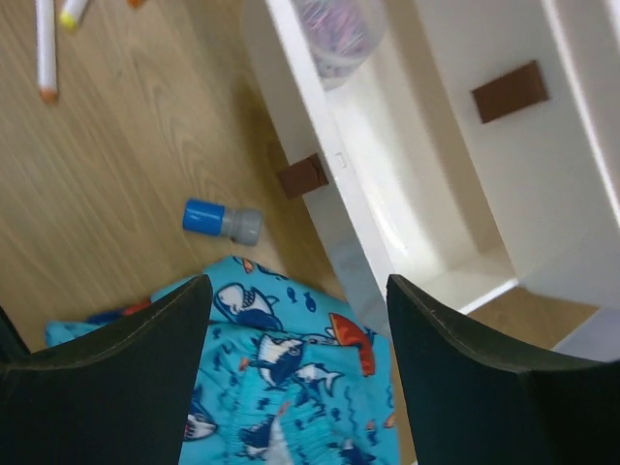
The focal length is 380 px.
sideways alignment to the yellow marker at (68, 16) (centimeters; count right as positive): -18.7
end effector to the yellow marker at (68, 16) axial (centimeters): 24.7
